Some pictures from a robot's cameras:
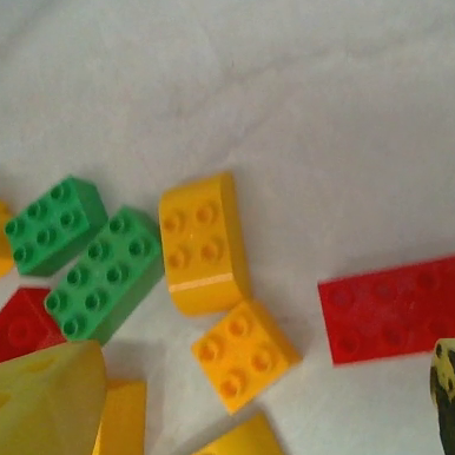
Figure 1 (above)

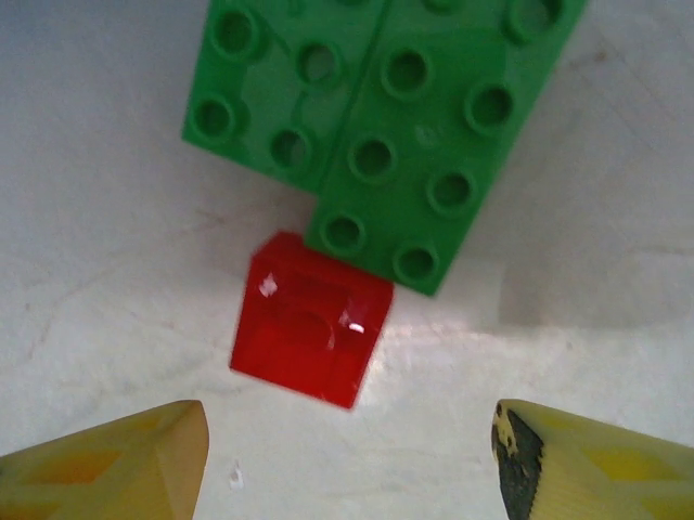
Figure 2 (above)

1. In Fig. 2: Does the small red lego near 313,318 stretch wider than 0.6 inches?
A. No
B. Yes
B.
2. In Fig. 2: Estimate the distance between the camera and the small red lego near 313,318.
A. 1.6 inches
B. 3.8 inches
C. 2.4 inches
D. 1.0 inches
B.
